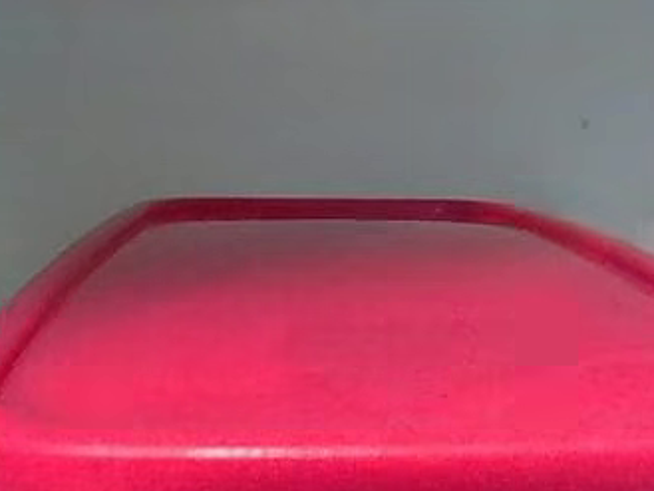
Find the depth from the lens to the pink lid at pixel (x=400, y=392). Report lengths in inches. Around 2.3 in
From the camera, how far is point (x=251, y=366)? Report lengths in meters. Around 0.060 m
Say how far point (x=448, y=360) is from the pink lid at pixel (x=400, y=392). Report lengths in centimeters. Around 0.6 cm
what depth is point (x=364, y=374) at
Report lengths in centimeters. Around 6.0 cm
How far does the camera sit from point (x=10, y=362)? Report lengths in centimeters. Around 6.3 cm
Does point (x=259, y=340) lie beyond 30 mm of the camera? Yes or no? Yes
